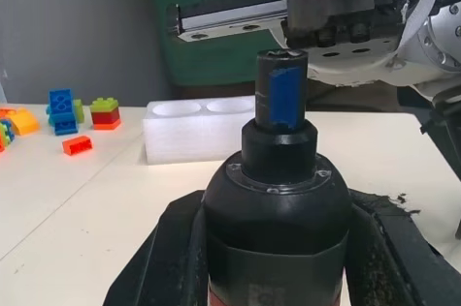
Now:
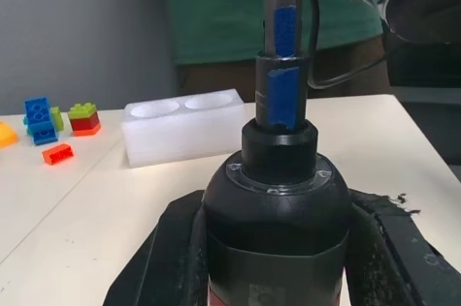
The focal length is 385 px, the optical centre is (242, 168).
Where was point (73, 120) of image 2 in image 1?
[94, 113]
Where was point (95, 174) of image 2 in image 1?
[113, 168]
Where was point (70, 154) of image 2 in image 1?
[89, 146]
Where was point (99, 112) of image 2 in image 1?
[120, 108]
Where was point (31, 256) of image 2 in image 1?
[46, 242]
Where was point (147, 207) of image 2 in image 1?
[161, 204]
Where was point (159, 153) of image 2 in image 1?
[177, 152]
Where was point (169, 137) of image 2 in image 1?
[188, 137]
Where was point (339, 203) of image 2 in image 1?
on the gripper
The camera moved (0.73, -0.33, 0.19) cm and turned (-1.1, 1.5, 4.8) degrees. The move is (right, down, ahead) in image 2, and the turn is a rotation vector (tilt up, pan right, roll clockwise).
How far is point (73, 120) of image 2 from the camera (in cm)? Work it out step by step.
In image 1: (94, 113)
Lens distortion: small
Corrected for the turn = (94, 113) rotated by (1.1, -1.5, -4.8) degrees = (77, 118)
Disparity in x = 77 − 73 = 4 px, too small to triangulate
Estimated depth ≈ 54.7 cm
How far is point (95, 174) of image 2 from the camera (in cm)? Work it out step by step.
In image 1: (113, 168)
Lens distortion: small
Corrected for the turn = (113, 168) rotated by (1.1, -1.5, -4.8) degrees = (102, 172)
Disparity in x = 102 − 95 = 7 px, too small to triangulate
Estimated depth ≈ 44.4 cm
